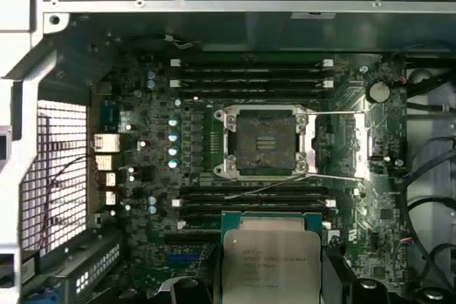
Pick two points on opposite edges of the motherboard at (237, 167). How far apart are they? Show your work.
Actual size ≈ 29.7 cm
Edges: (97, 167), (402, 169)
Apparent size = sqrt((402 - 97)^2 + (169 - 167)^2) = 305 px
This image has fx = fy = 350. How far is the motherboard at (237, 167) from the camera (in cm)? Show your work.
Distance from the camera = focal length * actual size / apparent size = 350 * 29.7 / 305 = 34.1 cm
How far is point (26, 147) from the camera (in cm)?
21.1
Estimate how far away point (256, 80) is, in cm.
34.8
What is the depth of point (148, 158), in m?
0.347
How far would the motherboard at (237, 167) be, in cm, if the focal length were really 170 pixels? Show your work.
Distance from the camera = focal length * actual size / apparent size = 170 * 29.7 / 305 = 16.6 cm
